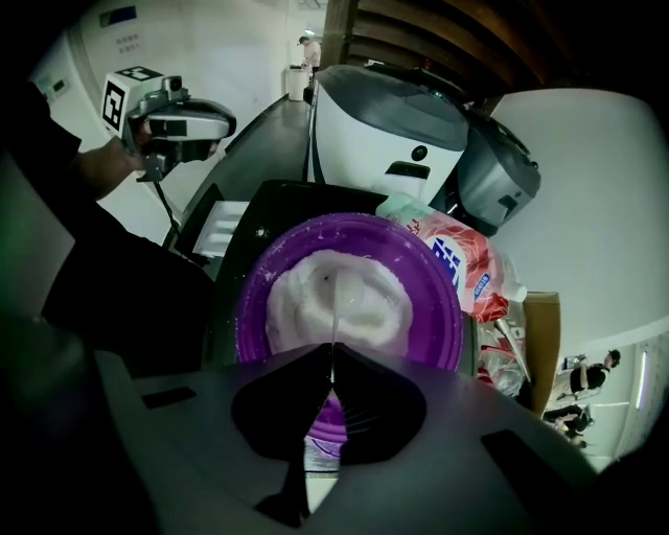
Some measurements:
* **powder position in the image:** 298,313
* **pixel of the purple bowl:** 249,309
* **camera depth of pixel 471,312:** 7.7 inches.
